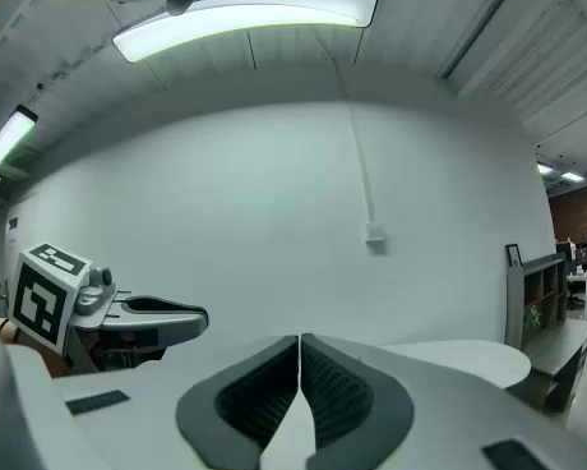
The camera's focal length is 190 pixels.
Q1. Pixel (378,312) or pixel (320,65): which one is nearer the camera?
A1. Pixel (378,312).

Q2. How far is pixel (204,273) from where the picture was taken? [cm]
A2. 90.4 cm.

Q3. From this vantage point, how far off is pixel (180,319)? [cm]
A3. 16.3 cm.

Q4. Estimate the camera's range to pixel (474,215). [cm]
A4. 90.3 cm.

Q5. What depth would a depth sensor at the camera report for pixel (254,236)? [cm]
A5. 92.2 cm.

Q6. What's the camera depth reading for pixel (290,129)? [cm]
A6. 99.6 cm.

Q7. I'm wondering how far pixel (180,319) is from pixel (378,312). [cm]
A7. 91.8 cm.

